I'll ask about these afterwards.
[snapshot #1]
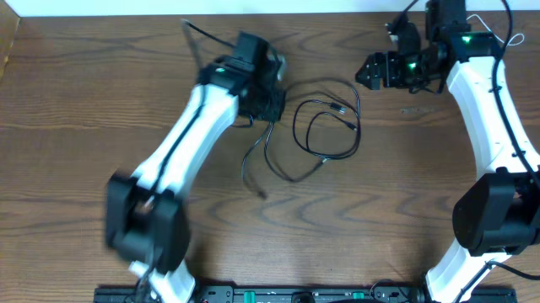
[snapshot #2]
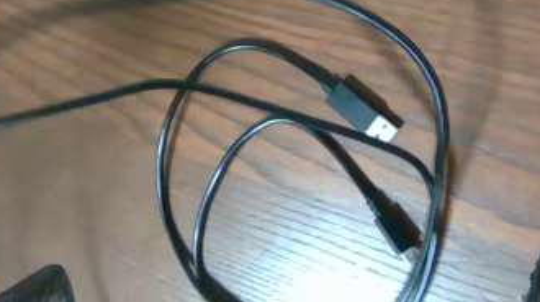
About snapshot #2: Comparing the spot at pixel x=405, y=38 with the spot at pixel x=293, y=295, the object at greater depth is the spot at pixel x=293, y=295.
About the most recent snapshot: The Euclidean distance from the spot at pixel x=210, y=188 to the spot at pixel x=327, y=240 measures 7.8 cm.
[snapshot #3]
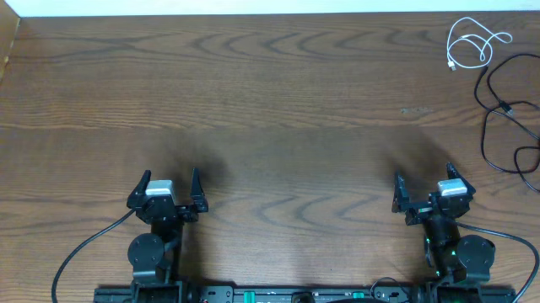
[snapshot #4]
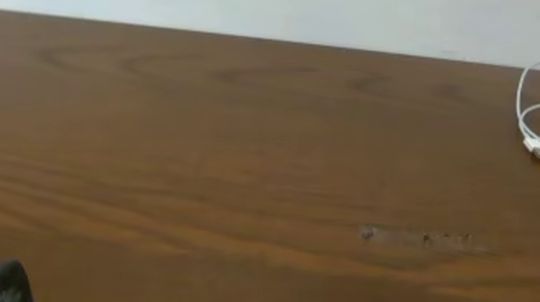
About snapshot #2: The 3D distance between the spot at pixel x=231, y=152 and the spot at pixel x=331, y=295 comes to 9.7 cm.
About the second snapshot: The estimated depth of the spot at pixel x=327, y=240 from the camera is 29.0 cm.
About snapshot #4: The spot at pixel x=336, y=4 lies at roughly 59.0 cm from the camera.
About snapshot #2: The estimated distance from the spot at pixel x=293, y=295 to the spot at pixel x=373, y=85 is 12.6 cm.
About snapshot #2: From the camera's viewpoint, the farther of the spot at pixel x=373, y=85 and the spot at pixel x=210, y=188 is the spot at pixel x=210, y=188.
